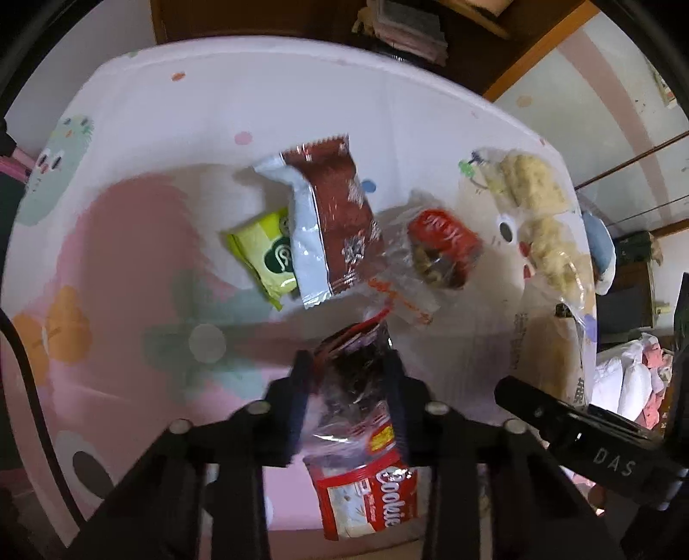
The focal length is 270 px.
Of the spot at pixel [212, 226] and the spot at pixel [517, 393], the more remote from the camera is the spot at pixel [212, 226].
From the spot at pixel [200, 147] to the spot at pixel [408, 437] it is 7in.
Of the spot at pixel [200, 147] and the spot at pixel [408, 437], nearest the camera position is the spot at pixel [408, 437].
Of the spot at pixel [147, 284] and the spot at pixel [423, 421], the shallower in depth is the spot at pixel [423, 421].
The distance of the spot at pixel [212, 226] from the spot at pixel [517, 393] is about 7in.
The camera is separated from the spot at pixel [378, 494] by 5in.
